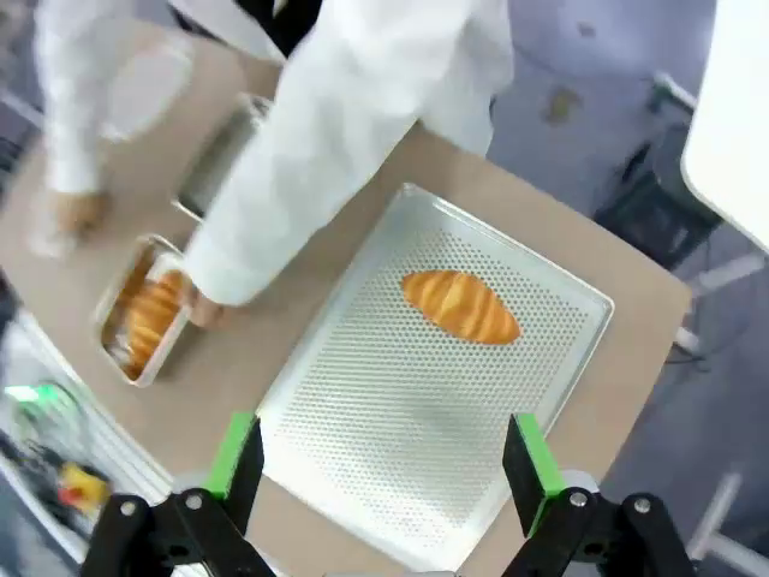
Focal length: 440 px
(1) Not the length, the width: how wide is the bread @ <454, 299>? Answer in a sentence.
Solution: It's about 6.7 centimeters across.
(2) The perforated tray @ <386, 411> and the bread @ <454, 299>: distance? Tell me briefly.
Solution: Straight line: 15.7 centimeters.
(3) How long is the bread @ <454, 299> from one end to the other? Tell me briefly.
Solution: Probably 13.7 centimeters.
